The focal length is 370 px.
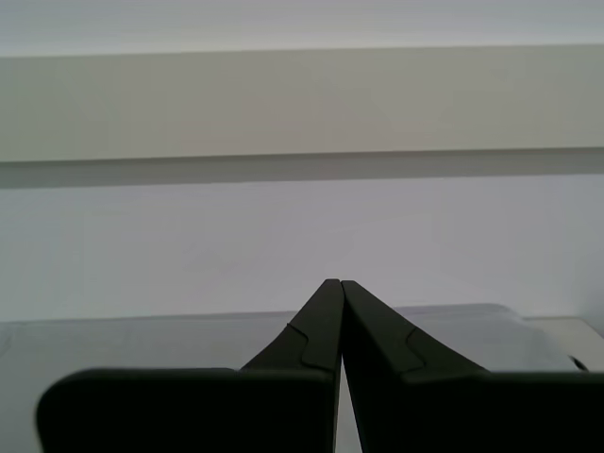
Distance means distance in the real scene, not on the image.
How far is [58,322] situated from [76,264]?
0.135 m

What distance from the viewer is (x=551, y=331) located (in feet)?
1.888

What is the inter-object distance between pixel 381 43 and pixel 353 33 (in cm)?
3.4

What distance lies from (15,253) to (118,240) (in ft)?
0.519

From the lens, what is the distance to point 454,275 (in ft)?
1.894

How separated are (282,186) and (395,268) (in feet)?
0.720

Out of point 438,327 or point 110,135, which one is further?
point 438,327

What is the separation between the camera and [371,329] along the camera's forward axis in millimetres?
73

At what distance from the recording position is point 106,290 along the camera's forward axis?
57.7cm

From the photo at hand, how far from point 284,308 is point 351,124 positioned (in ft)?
1.055

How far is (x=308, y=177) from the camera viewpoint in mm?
495

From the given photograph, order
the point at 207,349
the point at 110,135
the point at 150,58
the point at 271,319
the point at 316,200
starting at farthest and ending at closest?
the point at 271,319
the point at 207,349
the point at 316,200
the point at 110,135
the point at 150,58

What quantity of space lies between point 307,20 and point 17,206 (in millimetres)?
457

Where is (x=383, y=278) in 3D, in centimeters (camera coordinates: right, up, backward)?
(11.9, -8.1, -57.9)

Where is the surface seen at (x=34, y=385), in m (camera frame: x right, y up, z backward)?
(-0.379, -0.219, -0.505)

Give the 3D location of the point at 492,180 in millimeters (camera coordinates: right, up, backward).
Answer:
(254, 65, -504)

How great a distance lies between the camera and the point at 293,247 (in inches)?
21.52

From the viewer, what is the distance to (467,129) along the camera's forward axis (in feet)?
1.400

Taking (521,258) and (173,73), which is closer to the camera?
(173,73)

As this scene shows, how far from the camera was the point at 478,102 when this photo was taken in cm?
41.0

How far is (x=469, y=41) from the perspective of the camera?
416 mm

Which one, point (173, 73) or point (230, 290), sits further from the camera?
point (230, 290)

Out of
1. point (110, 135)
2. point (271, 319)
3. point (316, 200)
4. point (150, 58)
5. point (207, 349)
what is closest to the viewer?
point (150, 58)
